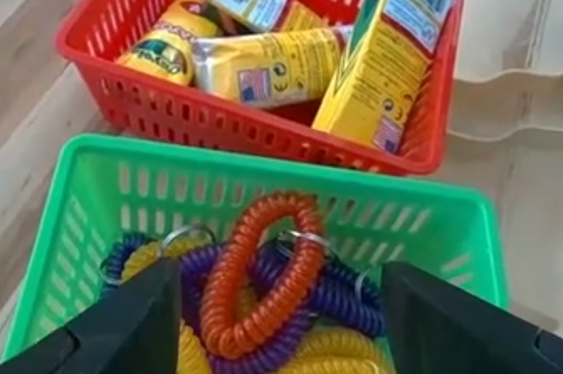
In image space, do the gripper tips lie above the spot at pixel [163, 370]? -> yep
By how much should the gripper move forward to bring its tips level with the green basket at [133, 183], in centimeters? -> approximately 9 centimeters
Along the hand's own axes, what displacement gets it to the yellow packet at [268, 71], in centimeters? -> right: 1 centimeter, up: 3 centimeters, forward: 13 centimeters
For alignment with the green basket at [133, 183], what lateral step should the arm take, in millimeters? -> left: 46 millimeters
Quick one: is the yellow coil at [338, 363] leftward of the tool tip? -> nope
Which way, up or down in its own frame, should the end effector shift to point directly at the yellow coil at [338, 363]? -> down
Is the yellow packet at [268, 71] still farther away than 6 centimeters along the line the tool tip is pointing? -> yep
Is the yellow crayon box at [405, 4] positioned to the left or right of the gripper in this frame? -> right
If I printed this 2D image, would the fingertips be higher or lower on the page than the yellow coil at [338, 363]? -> higher
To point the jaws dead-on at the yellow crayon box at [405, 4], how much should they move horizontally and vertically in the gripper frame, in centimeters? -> right: 6 centimeters, up: 5 centimeters
